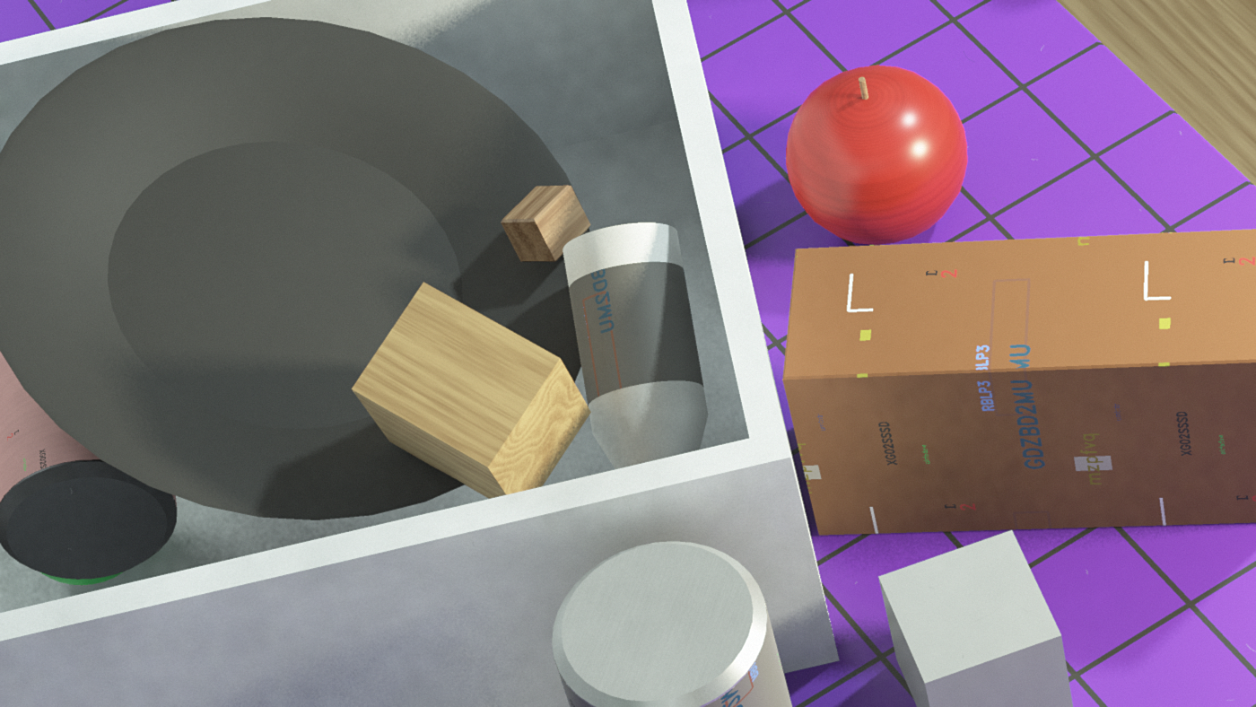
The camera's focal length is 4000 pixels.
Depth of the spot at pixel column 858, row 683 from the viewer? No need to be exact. Estimated at 1.5 m.
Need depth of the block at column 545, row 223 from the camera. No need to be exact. Approximately 1.5 m.
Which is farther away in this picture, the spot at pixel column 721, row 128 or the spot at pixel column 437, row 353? I think the spot at pixel column 721, row 128.
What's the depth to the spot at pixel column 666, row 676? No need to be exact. It's roughly 1.3 m from the lens.
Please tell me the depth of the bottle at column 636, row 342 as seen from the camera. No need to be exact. Roughly 1.5 m from the viewpoint.
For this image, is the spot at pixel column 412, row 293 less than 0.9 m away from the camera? no
